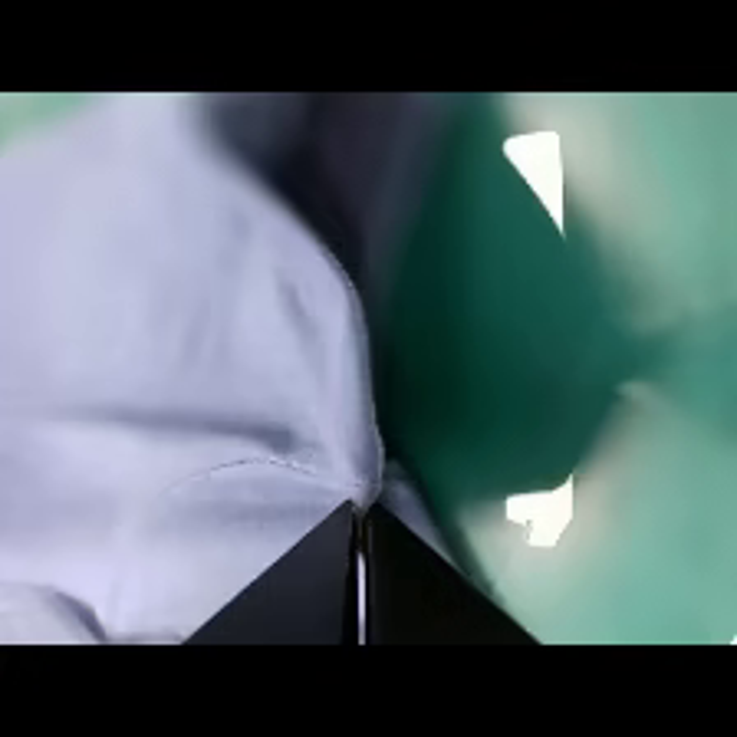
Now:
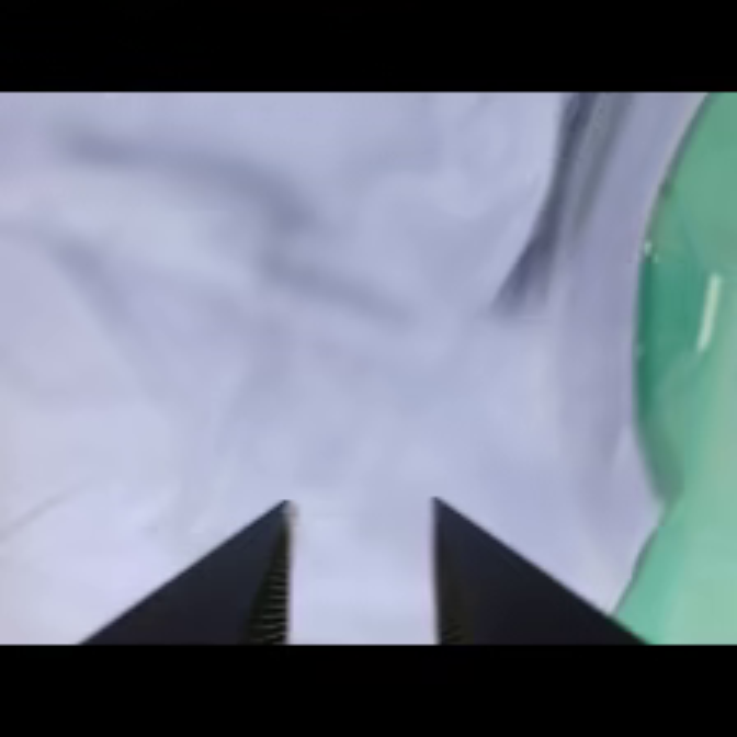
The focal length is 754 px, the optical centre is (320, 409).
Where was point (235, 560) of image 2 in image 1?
on the gripper
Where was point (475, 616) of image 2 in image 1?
on the gripper
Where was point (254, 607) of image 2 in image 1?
on the gripper
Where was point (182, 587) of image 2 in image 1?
on the gripper
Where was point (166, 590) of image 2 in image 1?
on the gripper
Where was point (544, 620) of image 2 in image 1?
on the gripper
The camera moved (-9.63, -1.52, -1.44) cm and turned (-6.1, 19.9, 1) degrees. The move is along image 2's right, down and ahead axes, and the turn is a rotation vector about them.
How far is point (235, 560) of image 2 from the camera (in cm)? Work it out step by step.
Match in image 1: it moves with the camera, so can't triangulate
Depth by eye ≈ 13.3 cm
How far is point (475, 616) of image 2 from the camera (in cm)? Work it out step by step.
Match in image 1: it moves with the camera, so can't triangulate
Depth by eye ≈ 12.4 cm
